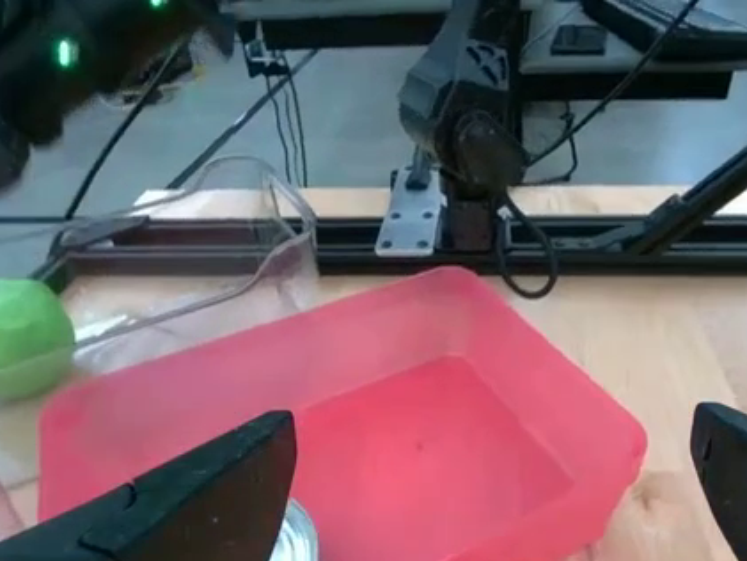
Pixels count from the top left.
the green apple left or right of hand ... Left.
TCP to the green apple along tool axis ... 22.6 centimeters.
